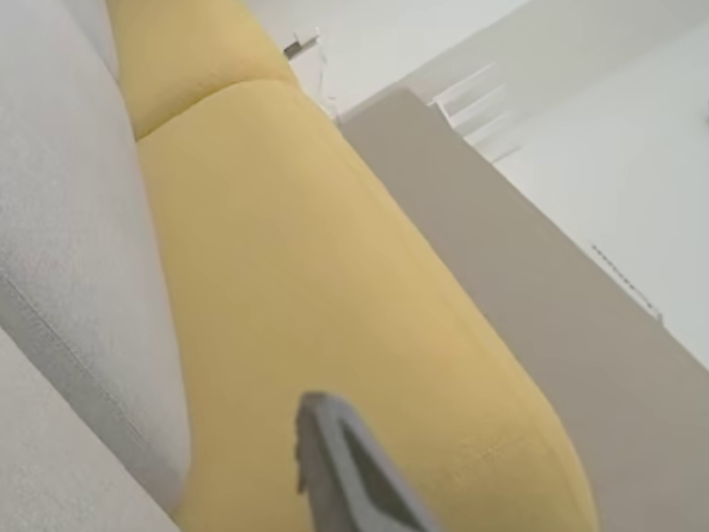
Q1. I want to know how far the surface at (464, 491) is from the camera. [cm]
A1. 81.9 centimetres.

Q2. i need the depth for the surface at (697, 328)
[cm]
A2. 157.7 centimetres.

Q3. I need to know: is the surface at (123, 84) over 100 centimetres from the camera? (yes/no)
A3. Yes.

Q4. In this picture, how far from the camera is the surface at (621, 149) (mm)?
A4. 2032 millimetres.

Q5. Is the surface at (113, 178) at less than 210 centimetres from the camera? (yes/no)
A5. Yes.

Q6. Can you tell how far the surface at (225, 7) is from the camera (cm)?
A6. 209.9 centimetres.

